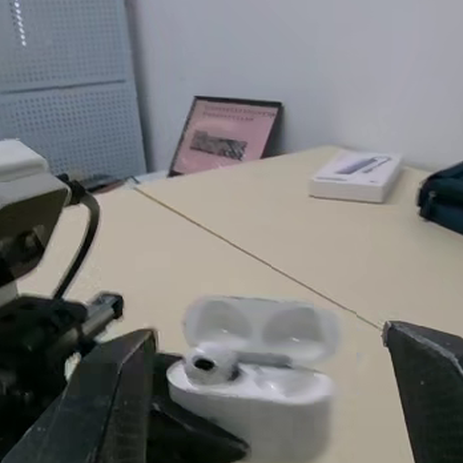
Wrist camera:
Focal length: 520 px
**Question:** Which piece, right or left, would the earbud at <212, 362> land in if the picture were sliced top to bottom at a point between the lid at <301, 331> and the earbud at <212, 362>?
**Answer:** left

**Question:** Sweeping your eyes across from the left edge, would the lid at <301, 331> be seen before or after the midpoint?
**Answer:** after

